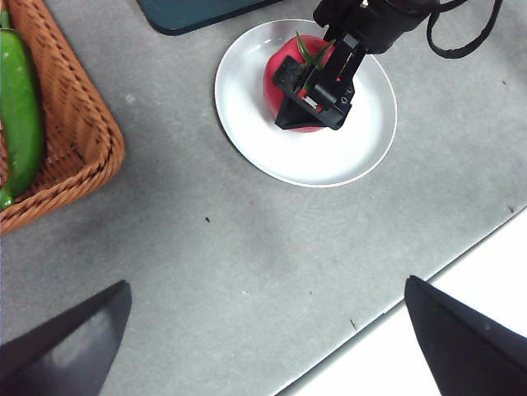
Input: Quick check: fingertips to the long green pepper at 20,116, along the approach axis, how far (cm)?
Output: 19.5 centimeters
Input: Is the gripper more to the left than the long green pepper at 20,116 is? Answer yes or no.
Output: no
